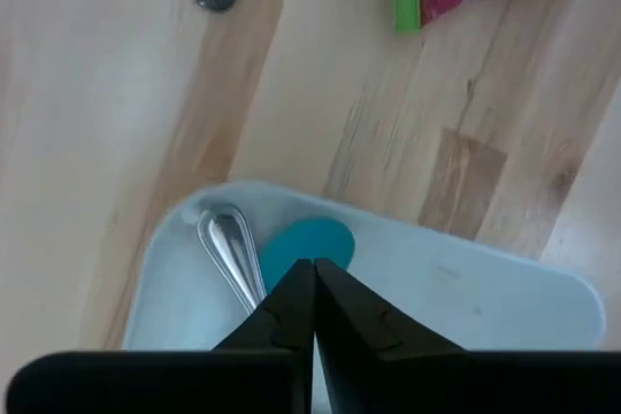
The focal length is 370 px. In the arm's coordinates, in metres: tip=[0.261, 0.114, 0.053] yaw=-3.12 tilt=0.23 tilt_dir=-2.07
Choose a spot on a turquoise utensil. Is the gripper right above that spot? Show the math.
Turquoise utensil: pixel (307, 248)
Where the gripper would land: (288, 230)
Gap right in the picture ≈ 0.009 m
Gap up in the picture ≈ -0.009 m
Picture right, in the arm's axes = (cos(yaw), sin(yaw)) = (cos(-3.12), sin(-3.12)) = (-1.000, -0.022)
Picture up, in the arm's axes = (-sin(yaw), cos(yaw)) = (0.022, -1.000)
Move = gap right * picture right + gap up * picture up = 0.009 * (-1.000, -0.022) + (-0.009) * (0.022, -1.000) = (-0.009, 0.009) m
Goal = tip + move = (0.261, 0.114) + (-0.009, 0.009) = (0.252, 0.123) m
Length of the move = sqrt((-0.009)^2 + 0.009^2) = 0.013 m
Lined up (within 0.02 m)? 0.013 < 0.02, so yes
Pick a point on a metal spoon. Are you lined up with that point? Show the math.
Metal spoon: pixel (235, 250)
Where the gripper would land: (288, 230)
Gap right in the picture ≈ -0.025 m
Gap up in the picture ≈ -0.007 m
Picture right, in the arm's axes = (cos(yaw), sin(yaw)) = (cos(-3.12), sin(-3.12)) = (-1.000, -0.022)
Picture up, in the arm's axes = (-sin(yaw), cos(yaw)) = (0.022, -1.000)
Move = gap right * picture right + gap up * picture up = -0.025 * (-1.000, -0.022) + (-0.007) * (0.022, -1.000) = (0.025, 0.008) m
Goal = tip + move = (0.261, 0.114) + (0.025, 0.008) = (0.286, 0.122) m
Length of the move = sqrt(0.025^2 + 0.008^2) = 0.026 m
Lined up (within 0.02 m)? 0.026 >= 0.02, so no
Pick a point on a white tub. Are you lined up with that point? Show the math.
White tub: pixel (511, 300)
Where the gripper would land: (288, 230)
Gap right in the picture ≈ 0.126 m
Gap up in the picture ≈ -0.045 m
Picture right, in the arm's axes = (cos(yaw), sin(yaw)) = (cos(-3.12), sin(-3.12)) = (-1.000, -0.022)
Picture up, in the arm's axes = (-sin(yaw), cos(yaw)) = (0.022, -1.000)
Move = gap right * picture right + gap up * picture up = 0.126 * (-1.000, -0.022) + (-0.045) * (0.022, -1.000) = (-0.127, 0.042) m
Goal = tip + move = (0.261, 0.114) + (-0.127, 0.042) = (0.134, 0.156) m
Length of the move = sqrt((-0.127)^2 + 0.042^2) = 0.134 m
Lined up (within 0.02 m)? 0.134 >= 0.02, so no
